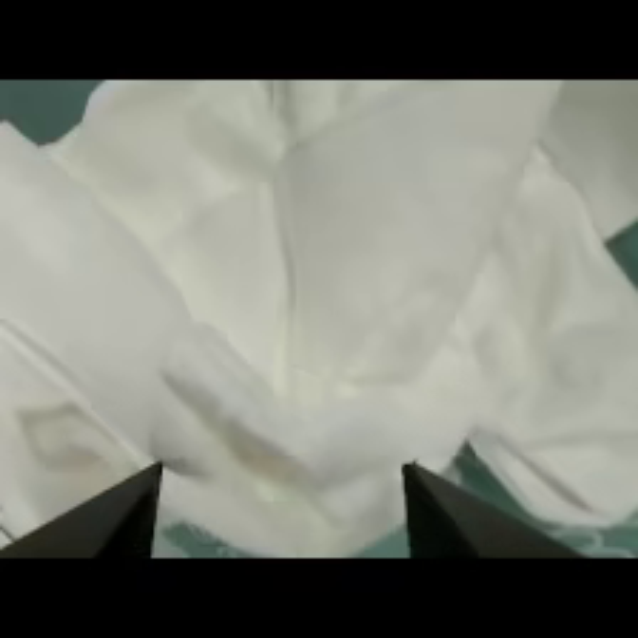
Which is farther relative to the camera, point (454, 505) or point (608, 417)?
point (608, 417)

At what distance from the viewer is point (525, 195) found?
0.750 ft

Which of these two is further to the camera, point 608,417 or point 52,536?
point 608,417

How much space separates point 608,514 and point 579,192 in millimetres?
111

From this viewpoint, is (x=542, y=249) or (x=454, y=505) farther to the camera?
(x=542, y=249)

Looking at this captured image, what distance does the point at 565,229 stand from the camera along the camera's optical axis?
0.733 ft

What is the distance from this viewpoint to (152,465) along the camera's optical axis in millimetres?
189

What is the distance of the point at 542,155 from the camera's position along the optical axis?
22.2 centimetres

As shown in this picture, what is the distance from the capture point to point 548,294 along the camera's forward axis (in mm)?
230

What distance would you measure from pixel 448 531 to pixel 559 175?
13.2 cm

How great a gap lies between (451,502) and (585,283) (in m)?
0.106

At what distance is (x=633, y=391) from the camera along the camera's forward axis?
22.2 centimetres

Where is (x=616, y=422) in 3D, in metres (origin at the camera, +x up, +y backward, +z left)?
(-0.024, -0.225, -0.117)

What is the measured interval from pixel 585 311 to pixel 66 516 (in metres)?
0.179

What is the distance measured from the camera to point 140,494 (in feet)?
0.560

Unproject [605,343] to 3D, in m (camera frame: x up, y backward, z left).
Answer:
(0.004, -0.224, -0.112)

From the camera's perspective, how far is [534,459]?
0.757 ft

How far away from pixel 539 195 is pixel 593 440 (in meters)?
0.087

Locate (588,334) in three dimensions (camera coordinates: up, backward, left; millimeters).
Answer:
(7, -226, -108)

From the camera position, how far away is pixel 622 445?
226 millimetres
